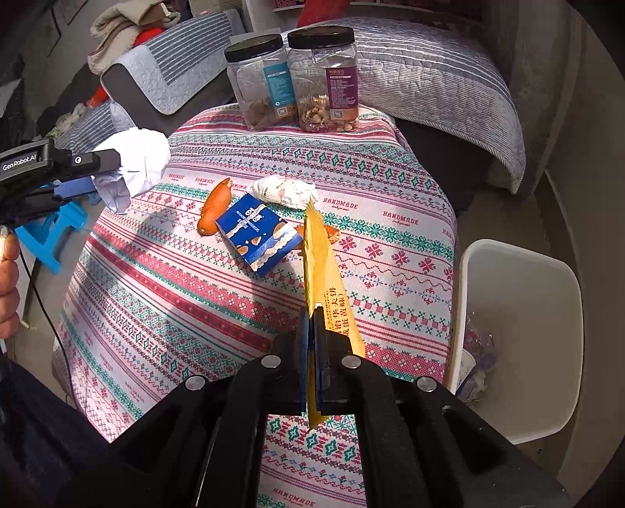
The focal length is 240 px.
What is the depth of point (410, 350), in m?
0.191
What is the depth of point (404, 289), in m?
0.219
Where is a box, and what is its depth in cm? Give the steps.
Pixel: (257, 231)
Endpoints: (237, 250), (276, 214)
Size in the image = √((276 - 237)² + (250 - 214)²) = 53 px
True size ≈ 5.4 cm
Depth = focal length · true size / size in the image = 240 · 5.4 / 53 = 24.5 cm
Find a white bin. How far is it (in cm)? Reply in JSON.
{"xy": [511, 306], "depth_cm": 28.3}
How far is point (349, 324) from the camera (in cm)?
12.5
